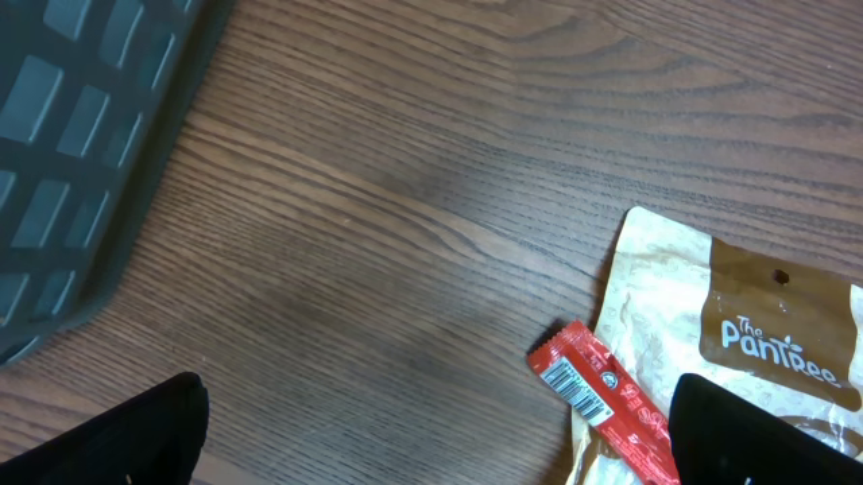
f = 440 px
1. From the camera's view, to sweep the brown snack pouch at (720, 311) away from the gripper, do you sweep to the left?
no
2. Is the statement 'the brown snack pouch is to the right of the gripper, as the camera sees it' true or false?
true
